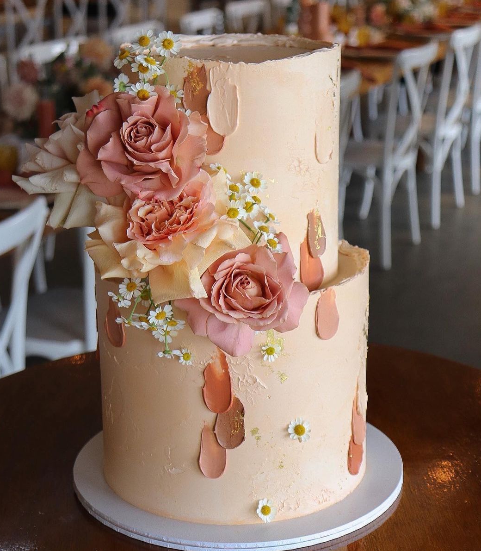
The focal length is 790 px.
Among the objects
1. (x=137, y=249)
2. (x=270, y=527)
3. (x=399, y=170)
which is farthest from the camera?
(x=399, y=170)

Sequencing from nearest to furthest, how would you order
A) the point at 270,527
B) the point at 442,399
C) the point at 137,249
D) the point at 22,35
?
the point at 137,249
the point at 270,527
the point at 442,399
the point at 22,35

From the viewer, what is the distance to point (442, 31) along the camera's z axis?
4.57 metres

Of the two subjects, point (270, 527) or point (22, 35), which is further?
point (22, 35)

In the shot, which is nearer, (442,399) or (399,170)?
(442,399)

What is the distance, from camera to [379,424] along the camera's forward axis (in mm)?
1054

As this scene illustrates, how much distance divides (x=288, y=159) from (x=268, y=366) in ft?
0.70

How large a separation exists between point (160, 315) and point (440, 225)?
11.5 ft

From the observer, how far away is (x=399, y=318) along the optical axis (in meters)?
3.05

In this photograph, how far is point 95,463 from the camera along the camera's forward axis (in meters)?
0.96

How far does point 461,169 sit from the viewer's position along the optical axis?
506 centimetres

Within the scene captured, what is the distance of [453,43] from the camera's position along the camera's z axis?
12.4ft

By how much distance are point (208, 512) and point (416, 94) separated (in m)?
3.11

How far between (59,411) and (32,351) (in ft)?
3.30

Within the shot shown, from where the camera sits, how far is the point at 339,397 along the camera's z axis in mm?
876

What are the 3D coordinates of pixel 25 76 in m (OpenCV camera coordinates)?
(-0.70, -0.65, 2.59)

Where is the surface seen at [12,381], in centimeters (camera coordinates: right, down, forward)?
(-34, 16, 116)

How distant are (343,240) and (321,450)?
0.90 ft

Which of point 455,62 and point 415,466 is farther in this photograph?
point 455,62

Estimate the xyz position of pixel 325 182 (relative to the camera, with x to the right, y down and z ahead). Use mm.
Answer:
(90, -99, 840)

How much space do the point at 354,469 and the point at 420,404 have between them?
0.71ft

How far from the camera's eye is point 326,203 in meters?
0.85

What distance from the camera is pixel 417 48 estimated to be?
3.50 metres
